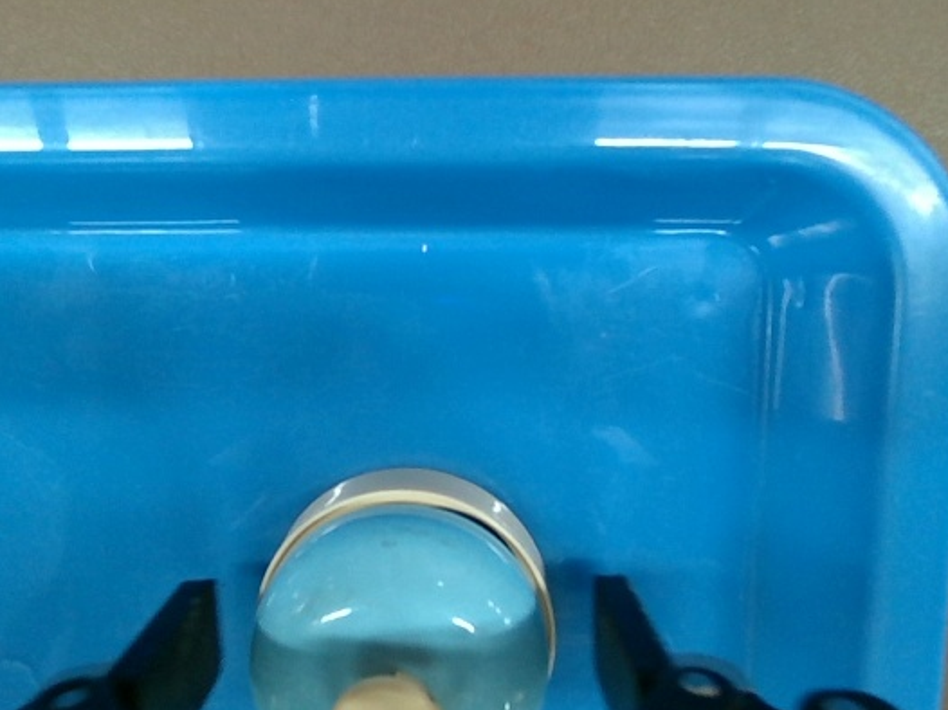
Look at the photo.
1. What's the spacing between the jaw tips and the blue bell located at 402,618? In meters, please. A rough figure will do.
0.04 m
